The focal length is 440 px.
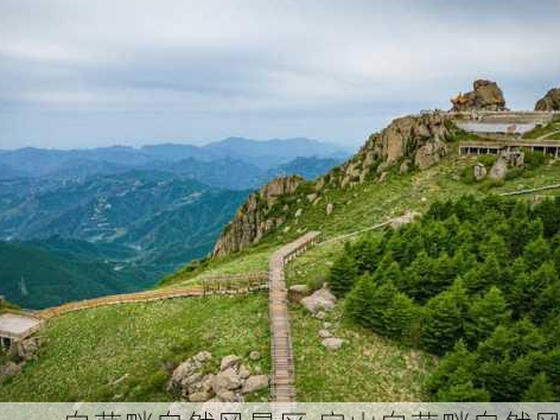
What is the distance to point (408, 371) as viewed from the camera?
25.1 metres

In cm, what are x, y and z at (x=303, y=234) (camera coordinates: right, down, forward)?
(318, 340, 6177)

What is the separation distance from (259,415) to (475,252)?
19538 millimetres

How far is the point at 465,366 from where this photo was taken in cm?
2215

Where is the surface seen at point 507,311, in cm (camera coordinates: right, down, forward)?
(1252, 561, 2497)

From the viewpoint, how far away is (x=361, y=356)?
87.7ft

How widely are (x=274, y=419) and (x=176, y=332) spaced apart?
14.6 metres

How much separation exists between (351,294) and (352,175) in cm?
4628

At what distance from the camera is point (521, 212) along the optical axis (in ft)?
121

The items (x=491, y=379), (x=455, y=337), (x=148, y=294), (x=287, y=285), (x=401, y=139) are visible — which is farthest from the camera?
(x=401, y=139)

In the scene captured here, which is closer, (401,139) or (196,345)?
(196,345)

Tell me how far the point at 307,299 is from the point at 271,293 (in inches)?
124

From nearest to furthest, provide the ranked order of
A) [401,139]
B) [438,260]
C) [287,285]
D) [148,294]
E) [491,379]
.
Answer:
[491,379] → [438,260] → [287,285] → [148,294] → [401,139]

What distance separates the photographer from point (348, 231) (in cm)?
5185

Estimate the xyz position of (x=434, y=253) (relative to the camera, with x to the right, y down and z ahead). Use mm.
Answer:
(11580, 3263, 33722)

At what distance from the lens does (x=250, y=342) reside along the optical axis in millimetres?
28996

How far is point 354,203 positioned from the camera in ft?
212

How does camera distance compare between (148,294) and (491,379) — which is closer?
(491,379)

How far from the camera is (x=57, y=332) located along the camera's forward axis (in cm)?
4274

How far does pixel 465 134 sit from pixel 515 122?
11.1 meters

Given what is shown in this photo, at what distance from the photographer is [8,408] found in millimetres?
35686

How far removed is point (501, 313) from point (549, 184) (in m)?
30.4

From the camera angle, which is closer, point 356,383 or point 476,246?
point 356,383
